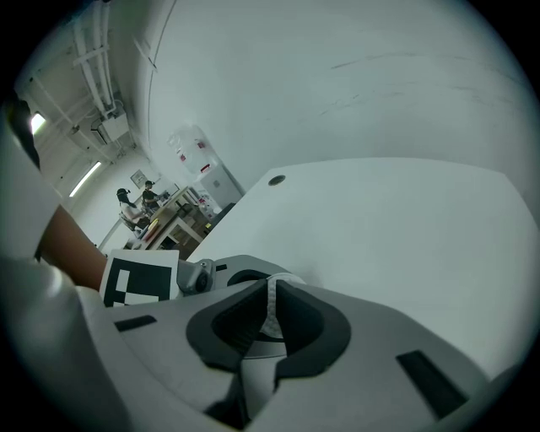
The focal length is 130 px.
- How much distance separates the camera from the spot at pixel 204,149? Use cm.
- About 106.0 centimetres.
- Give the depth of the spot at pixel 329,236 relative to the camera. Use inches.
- About 8.7 inches.
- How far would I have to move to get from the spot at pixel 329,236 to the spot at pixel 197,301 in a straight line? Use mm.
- About 219 millimetres.
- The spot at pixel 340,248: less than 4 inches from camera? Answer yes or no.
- No.
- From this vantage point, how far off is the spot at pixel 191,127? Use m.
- About 0.914 metres.
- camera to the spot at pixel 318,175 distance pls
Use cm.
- About 37.1 centimetres.
